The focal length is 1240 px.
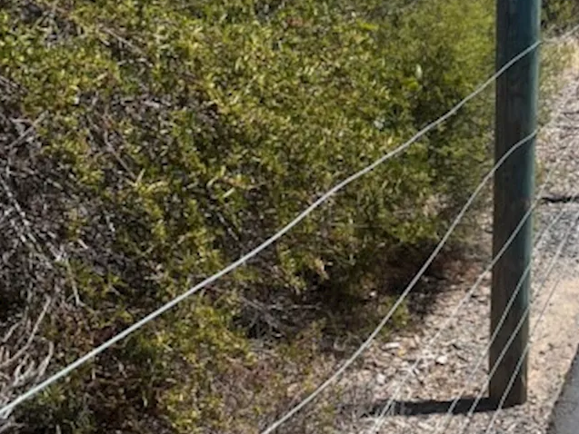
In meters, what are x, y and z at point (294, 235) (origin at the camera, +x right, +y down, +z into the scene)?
(0.02, 0.07, 4.91)

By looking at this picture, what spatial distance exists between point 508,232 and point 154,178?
1540 mm

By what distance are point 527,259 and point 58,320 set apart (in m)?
1.99

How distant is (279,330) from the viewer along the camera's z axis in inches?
215

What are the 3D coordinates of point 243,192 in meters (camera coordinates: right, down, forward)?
(-0.17, -0.09, 4.59)

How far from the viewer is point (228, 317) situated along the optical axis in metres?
4.37

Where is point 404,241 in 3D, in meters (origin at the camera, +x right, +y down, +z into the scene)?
(0.58, 0.13, 6.25)

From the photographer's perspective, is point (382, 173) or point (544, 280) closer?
point (382, 173)

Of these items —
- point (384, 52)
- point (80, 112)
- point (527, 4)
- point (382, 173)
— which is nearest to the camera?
point (80, 112)

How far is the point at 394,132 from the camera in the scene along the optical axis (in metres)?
6.26

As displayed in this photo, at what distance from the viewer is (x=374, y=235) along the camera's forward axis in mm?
6158

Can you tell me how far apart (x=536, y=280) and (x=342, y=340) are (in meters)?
1.39

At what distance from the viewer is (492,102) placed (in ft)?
23.9

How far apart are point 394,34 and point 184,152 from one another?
10.8ft

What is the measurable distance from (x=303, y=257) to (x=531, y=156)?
1016 millimetres

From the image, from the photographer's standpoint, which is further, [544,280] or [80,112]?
[544,280]

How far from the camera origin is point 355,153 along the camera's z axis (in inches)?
203

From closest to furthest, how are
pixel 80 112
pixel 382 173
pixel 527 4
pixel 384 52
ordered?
pixel 80 112 < pixel 527 4 < pixel 382 173 < pixel 384 52

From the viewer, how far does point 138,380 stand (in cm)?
426

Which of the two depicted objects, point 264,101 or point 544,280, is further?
point 544,280

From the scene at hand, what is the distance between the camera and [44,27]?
4390 mm

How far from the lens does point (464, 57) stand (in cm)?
704

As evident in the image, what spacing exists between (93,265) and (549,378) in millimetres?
2436
